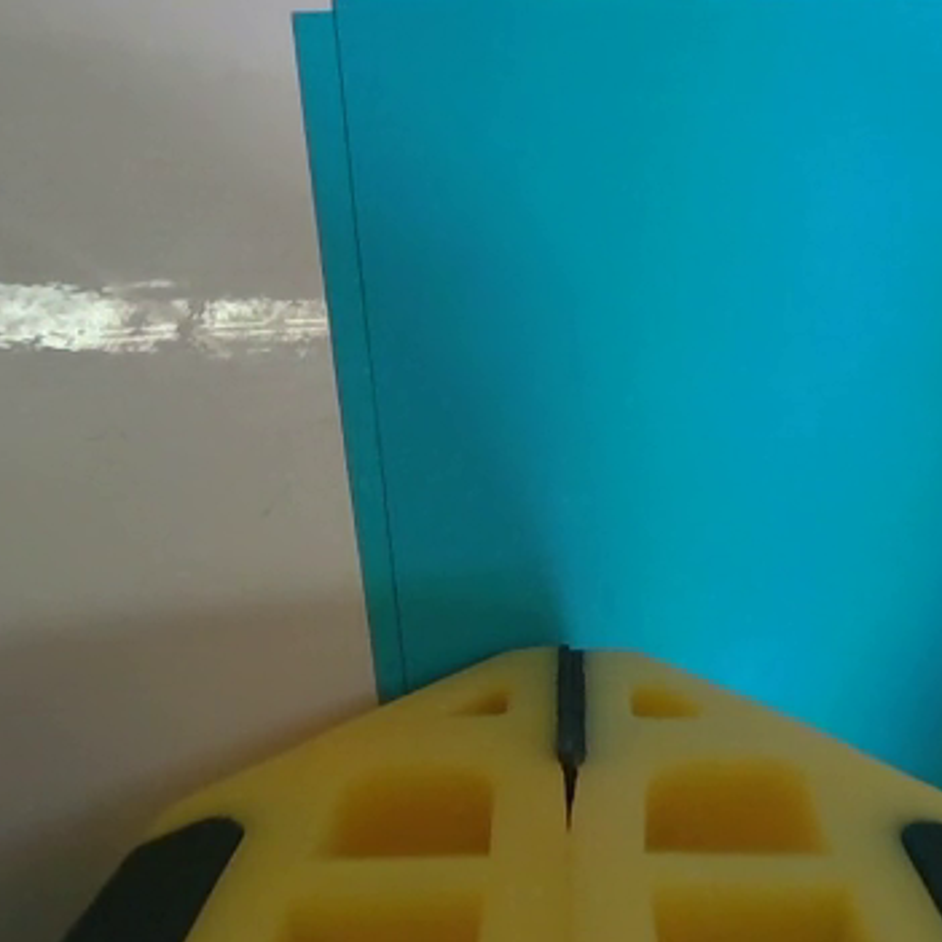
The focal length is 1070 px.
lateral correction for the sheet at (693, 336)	right
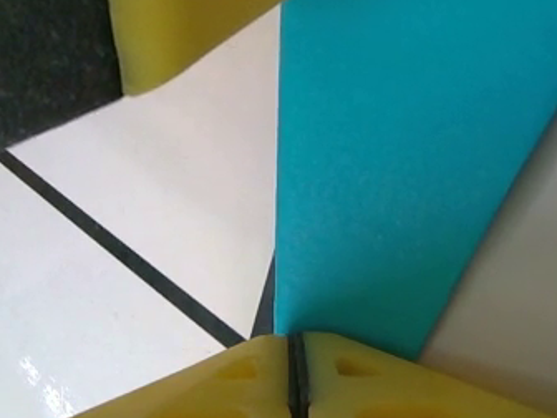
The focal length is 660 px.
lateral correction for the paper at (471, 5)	right
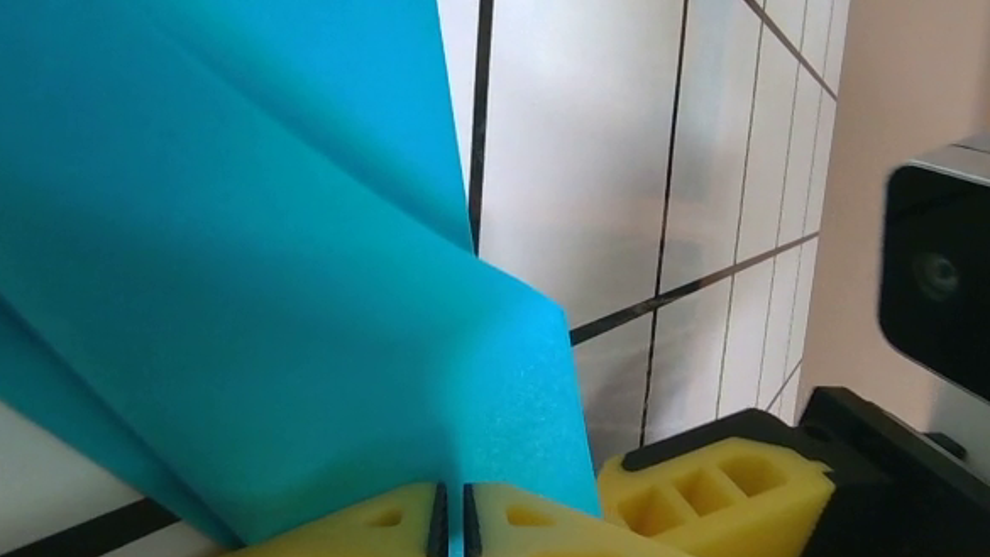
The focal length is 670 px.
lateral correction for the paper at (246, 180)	left
